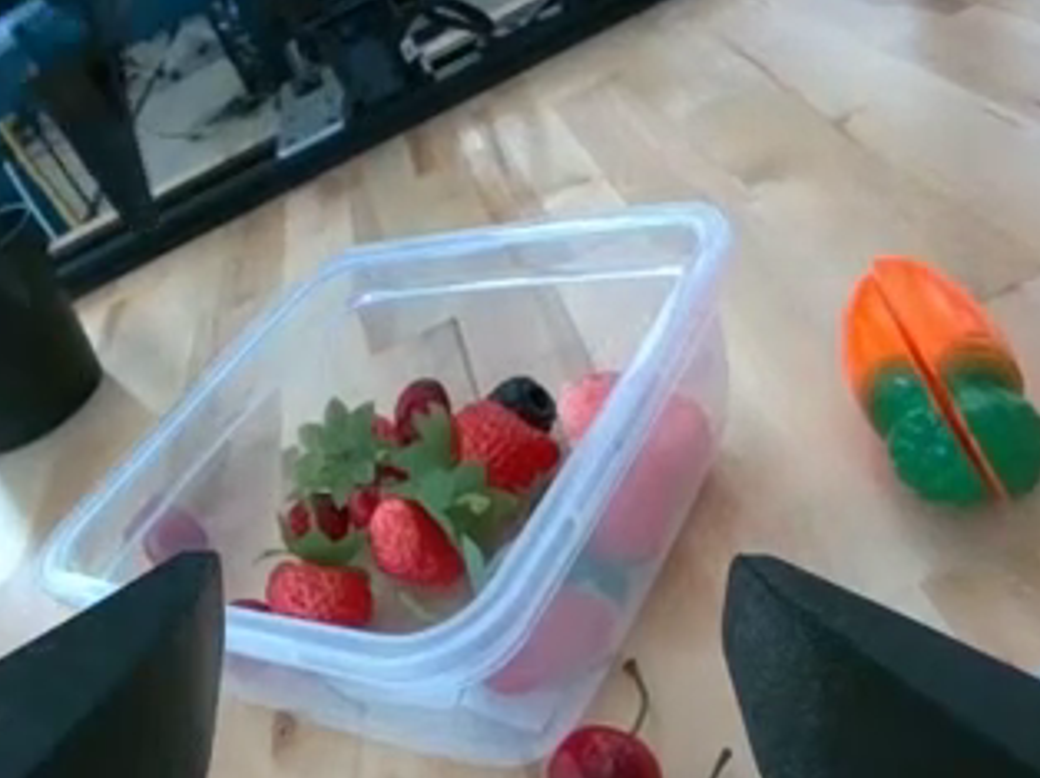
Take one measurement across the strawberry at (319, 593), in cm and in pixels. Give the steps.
Physical size ≈ 3.1 cm
Edge pixels: (266, 586), (371, 600)
Size in pixels = √((371 − 266)² + (600 − 586)²) = 106 px
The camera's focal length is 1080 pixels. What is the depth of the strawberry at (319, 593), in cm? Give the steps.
Depth = focal length × physical size ÷ size in pixels = 1080 × 3.1 ÷ 106 = 31.6 cm
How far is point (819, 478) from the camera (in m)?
0.292
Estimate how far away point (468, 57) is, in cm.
69.5
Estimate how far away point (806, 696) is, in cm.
8.9
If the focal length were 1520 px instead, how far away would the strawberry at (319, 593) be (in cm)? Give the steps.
Depth = focal length × physical size ÷ size in pixels = 1520 × 3.1 ÷ 106 = 44.5 cm
